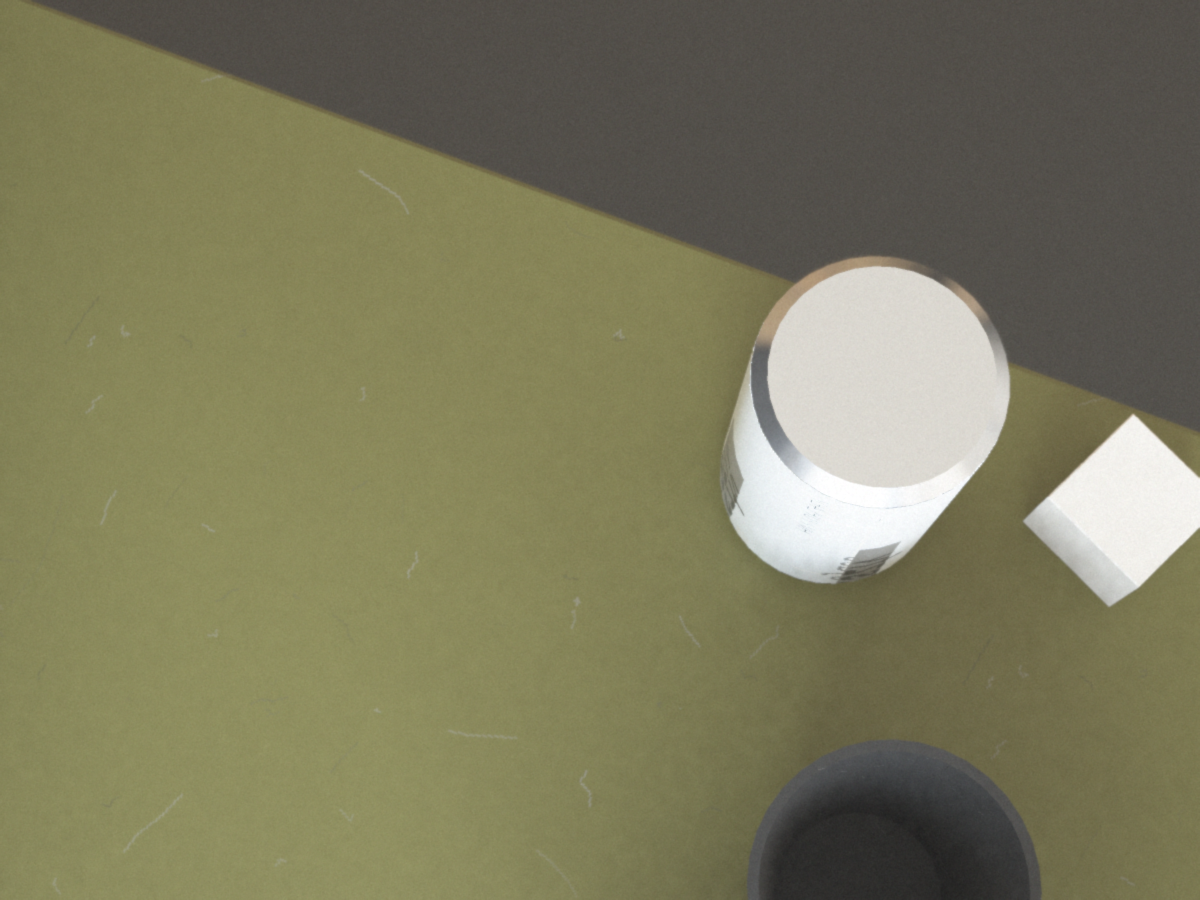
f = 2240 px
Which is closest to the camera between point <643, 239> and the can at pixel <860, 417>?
The can at pixel <860, 417>.

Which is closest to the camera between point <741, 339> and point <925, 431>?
Point <925, 431>.

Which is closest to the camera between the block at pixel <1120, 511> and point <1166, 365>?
The block at pixel <1120, 511>.

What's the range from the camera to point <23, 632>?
About 668 millimeters.

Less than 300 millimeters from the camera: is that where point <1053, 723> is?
No.

